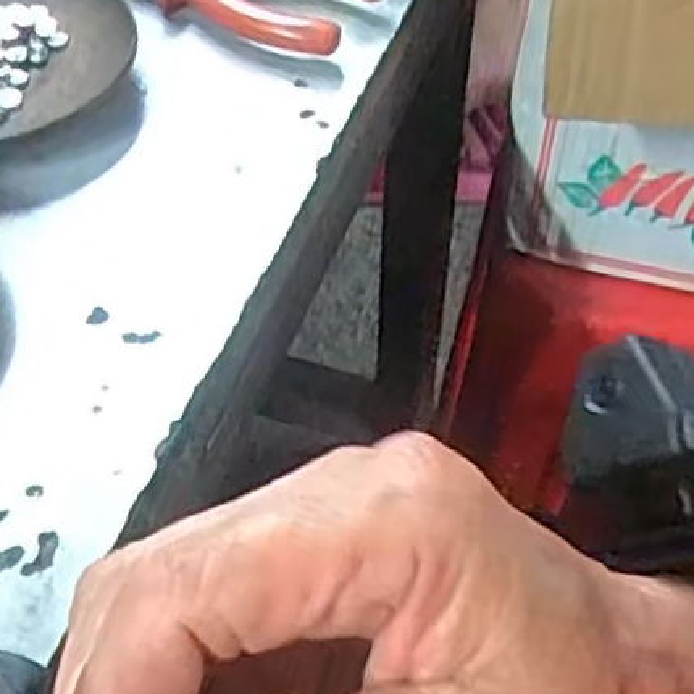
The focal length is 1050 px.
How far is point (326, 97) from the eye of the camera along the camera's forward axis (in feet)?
1.252

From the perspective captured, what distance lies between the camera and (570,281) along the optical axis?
0.516 meters

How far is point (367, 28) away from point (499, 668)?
1.022 feet

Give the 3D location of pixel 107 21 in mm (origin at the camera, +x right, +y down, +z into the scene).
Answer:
(-88, -119, 390)

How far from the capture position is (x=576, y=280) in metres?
0.515

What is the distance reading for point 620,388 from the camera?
8.72 inches

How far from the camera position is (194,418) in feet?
0.938

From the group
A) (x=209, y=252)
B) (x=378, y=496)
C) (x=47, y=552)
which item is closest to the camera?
(x=378, y=496)

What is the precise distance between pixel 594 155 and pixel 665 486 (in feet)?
0.910

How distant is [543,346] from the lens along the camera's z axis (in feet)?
1.717

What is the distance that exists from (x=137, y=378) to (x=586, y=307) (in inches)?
11.13

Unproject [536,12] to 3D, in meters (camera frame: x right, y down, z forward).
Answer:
(0.076, -0.134, 0.430)

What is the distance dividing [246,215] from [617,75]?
14.8 centimetres

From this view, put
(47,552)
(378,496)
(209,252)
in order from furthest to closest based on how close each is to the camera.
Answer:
1. (209,252)
2. (47,552)
3. (378,496)

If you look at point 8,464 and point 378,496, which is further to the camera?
point 8,464

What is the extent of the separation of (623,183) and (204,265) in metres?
0.229

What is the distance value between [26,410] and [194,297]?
0.195 ft

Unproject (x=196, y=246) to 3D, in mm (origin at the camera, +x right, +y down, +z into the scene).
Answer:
(-47, -31, 329)

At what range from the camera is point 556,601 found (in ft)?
0.549

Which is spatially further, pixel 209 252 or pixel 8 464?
pixel 209 252

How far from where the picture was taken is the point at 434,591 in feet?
0.516

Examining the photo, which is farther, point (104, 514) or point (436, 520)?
point (104, 514)

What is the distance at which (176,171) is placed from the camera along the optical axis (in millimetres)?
358
